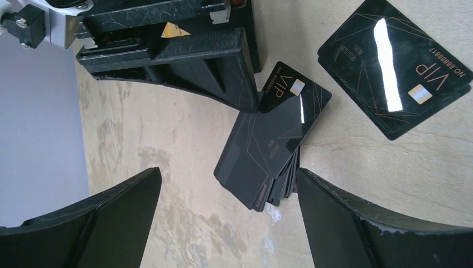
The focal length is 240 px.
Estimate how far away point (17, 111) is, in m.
0.433
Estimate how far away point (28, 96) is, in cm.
44.5
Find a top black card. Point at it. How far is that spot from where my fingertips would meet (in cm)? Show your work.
Where the fingertips would meet: at (227, 175), depth ~ 14.8 cm
Top black card: at (401, 76), depth ~ 16.2 cm
Ahead = object depth - fingertip depth = 16.2 - 14.8 = 1.4 cm
Right of the fingertips ~ 11.8 cm
Down from the fingertips ~ -6.5 cm
Distance = sqrt(ahead**2 + right**2 + down**2) = sqrt(1.4**2 + 11.8**2 + (-6.5)**2) = 13.5 cm
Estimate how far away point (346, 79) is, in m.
0.184
